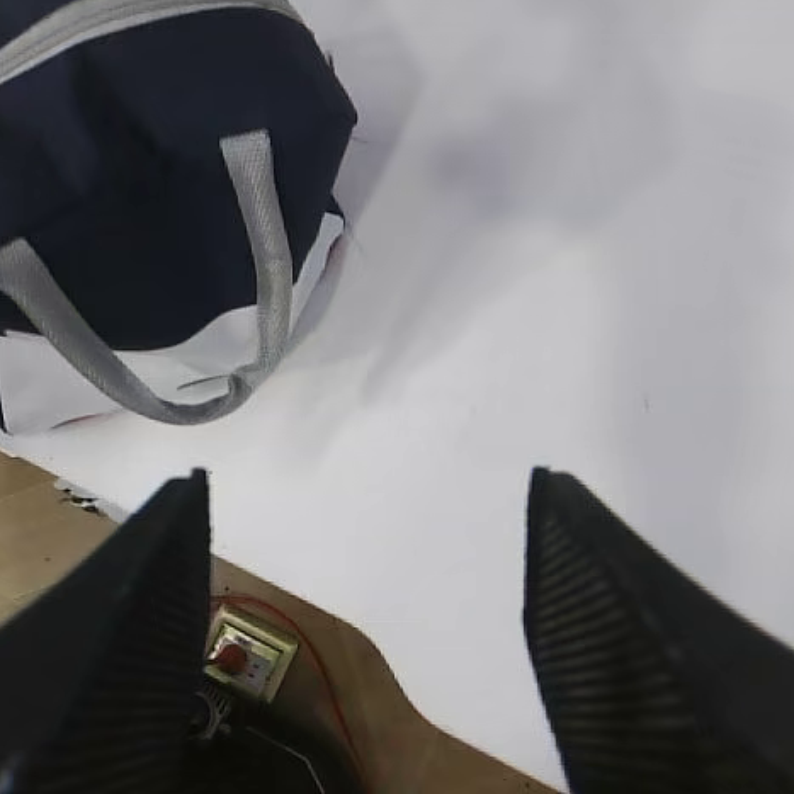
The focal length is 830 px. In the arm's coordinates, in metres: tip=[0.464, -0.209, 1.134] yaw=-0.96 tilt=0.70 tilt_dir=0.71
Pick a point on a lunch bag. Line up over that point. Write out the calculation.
Lunch bag: at (80, 167)
Going straight down, the gripper lands at: (404, 567)
Error right in the picture ≈ -0.115 m
Error up in the picture ≈ 0.145 m
Picture right, in the arm's axes = (cos(yaw), sin(yaw)) = (cos(-0.96), sin(-0.96)) = (0.574, -0.819)
Picture up, in the arm's axes = (-sin(yaw), cos(yaw)) = (0.819, 0.574)
Move = error right × picture right + error up × picture up = -0.115 × (0.574, -0.819) + 0.145 × (0.819, 0.574) = (0.053, 0.177) m
New position = tip + move = (0.464, -0.209) + (0.053, 0.177) = (0.517, -0.032) m
Length of the move = √(0.053² + 0.177²) = 0.185 m
Lined up already (within 0.02 m)? 0.185 ≥ 0.02, so no
